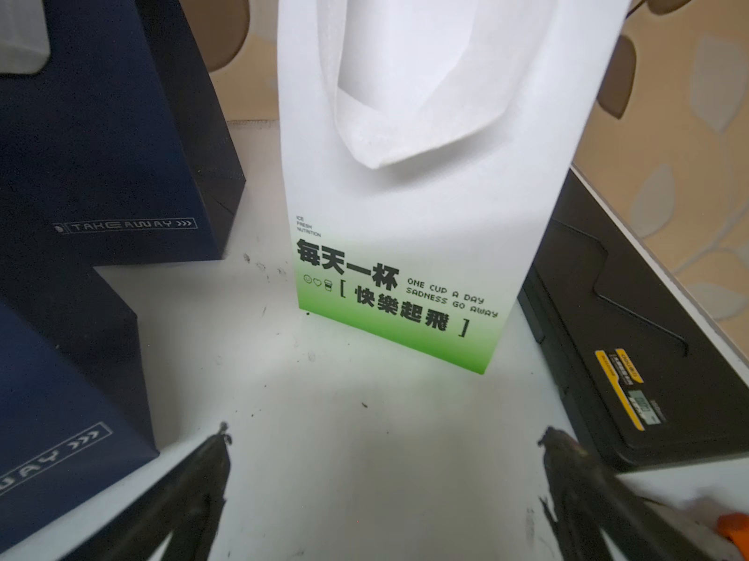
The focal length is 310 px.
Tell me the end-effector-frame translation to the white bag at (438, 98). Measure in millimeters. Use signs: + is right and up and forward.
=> (18, 90, 58)
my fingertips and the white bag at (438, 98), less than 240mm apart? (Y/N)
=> Y
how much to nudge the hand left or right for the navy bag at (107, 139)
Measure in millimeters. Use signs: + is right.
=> -157
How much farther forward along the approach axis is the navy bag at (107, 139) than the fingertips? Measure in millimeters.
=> 127
